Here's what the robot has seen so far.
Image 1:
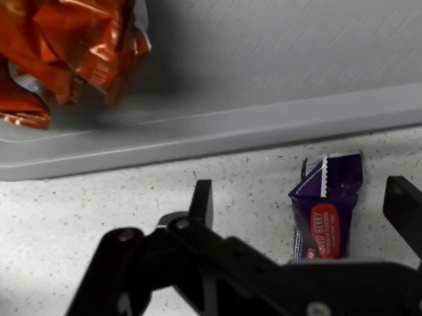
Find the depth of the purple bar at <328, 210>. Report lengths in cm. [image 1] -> I'd say 19.1 centimeters.
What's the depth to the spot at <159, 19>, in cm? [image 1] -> Roughly 17.9 centimeters from the viewpoint.
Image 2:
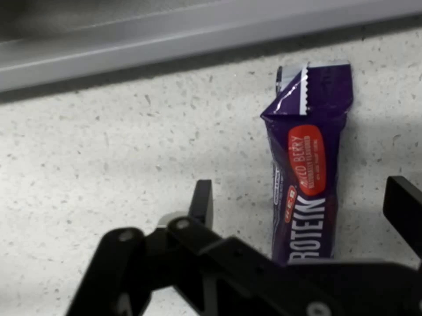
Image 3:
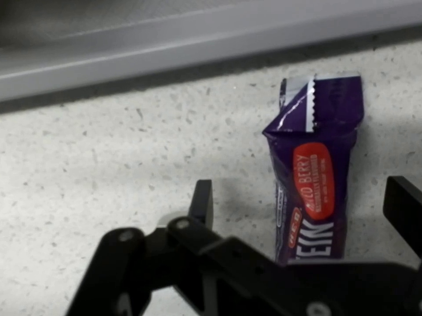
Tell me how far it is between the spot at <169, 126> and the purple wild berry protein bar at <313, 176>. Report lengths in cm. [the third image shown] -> Estimated: 7.4 centimeters.
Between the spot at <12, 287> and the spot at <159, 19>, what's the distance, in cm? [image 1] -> Best guess: 22.0 centimeters.
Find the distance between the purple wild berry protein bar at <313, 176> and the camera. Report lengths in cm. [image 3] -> I'd estimate 14.3 centimeters.
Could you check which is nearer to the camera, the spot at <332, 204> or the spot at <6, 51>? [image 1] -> The spot at <6, 51> is nearer.
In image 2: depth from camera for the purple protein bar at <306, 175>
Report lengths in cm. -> The camera is 16.0 centimeters from the purple protein bar at <306, 175>.
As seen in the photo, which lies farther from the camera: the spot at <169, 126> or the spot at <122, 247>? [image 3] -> The spot at <169, 126> is further.
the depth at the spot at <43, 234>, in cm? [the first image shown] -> The spot at <43, 234> sits about 23.4 centimeters away.
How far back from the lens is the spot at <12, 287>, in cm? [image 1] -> It's 25.0 centimeters away.
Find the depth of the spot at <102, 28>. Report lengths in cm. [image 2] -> Approximately 15.7 centimeters.
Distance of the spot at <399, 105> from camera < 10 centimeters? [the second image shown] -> No.
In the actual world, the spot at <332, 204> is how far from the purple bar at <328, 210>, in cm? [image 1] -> Close to 0.5 centimeters.
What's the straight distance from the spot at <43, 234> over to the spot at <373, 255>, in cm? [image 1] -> Just about 23.4 centimeters.
